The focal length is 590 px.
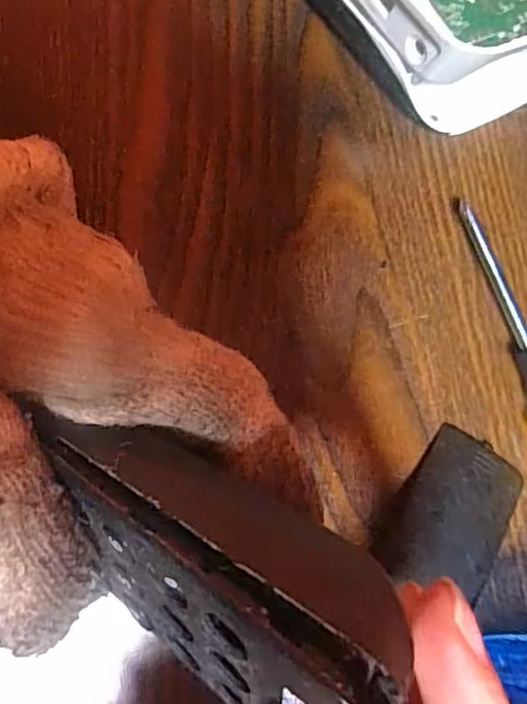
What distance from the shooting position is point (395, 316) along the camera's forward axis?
0.242 m

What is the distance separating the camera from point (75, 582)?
0.362ft

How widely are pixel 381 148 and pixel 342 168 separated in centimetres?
1.8

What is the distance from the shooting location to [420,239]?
0.244 metres

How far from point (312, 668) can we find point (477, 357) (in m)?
0.171

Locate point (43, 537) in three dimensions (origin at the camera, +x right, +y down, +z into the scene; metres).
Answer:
(-0.039, 0.031, 0.106)

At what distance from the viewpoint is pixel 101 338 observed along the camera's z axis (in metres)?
0.115

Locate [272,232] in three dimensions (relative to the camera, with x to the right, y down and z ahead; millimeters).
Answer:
(2, -51, 237)

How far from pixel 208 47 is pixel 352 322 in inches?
5.20

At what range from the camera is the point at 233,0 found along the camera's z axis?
0.777ft

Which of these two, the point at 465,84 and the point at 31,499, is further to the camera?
the point at 465,84

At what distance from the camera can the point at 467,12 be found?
0.211m

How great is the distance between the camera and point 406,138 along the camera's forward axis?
0.804 feet

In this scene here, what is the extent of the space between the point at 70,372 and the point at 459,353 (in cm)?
17.1

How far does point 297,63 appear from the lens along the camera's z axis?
24.0 centimetres

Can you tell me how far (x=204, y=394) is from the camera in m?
0.123

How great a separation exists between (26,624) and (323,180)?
19.0cm

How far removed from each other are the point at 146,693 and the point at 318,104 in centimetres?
23.2

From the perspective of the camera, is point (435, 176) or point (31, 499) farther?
point (435, 176)

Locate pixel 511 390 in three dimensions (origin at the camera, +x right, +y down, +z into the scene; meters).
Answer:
(0.089, 0.009, 0.247)
